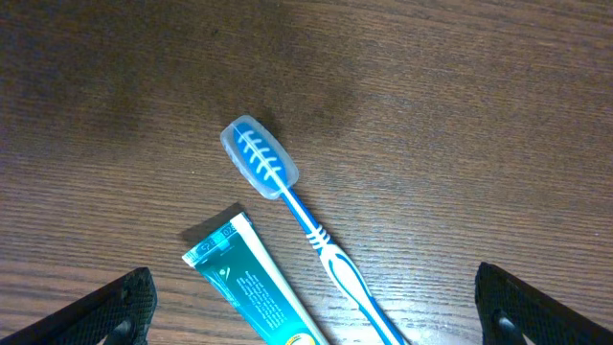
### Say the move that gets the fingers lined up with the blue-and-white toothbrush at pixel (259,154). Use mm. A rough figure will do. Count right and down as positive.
(-19, -24)

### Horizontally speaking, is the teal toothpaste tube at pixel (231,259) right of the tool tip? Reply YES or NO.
NO.

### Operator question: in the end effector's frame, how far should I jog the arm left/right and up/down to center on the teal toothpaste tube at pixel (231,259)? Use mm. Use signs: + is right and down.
(-34, 27)

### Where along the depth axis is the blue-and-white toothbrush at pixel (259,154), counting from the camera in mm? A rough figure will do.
128

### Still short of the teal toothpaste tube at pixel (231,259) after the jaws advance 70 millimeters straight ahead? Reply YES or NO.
NO.

